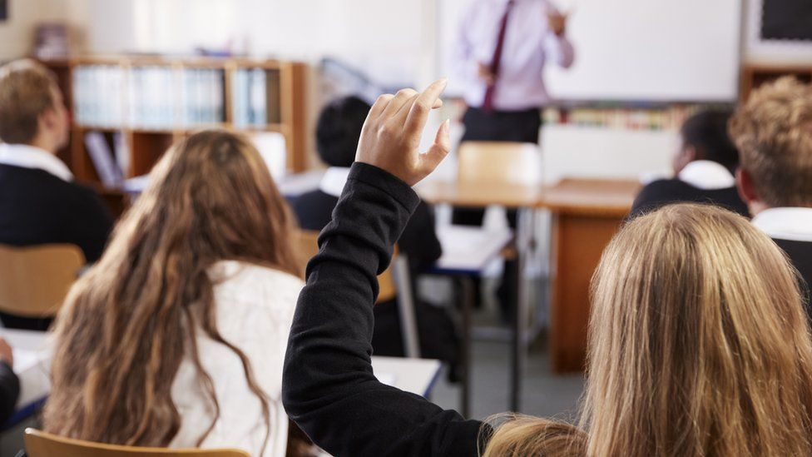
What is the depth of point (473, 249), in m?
3.30
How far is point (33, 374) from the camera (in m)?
1.80
